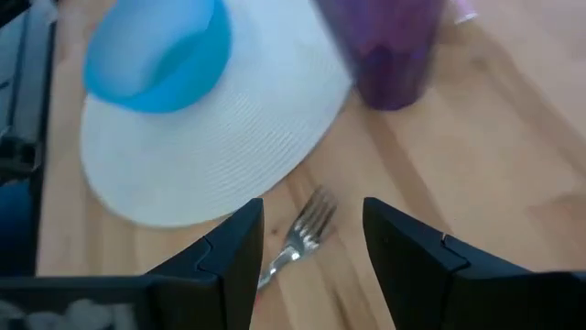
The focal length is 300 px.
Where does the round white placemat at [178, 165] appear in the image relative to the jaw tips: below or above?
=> above
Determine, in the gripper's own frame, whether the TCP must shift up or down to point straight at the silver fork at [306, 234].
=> down
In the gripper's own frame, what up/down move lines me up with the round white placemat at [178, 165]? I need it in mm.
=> 55 millimeters down
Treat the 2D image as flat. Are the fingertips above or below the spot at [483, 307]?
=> above
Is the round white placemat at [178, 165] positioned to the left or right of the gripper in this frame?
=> left
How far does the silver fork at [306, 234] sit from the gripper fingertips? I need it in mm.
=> about 130 millimeters
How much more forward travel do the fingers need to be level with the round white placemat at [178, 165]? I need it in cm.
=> about 19.1 centimeters
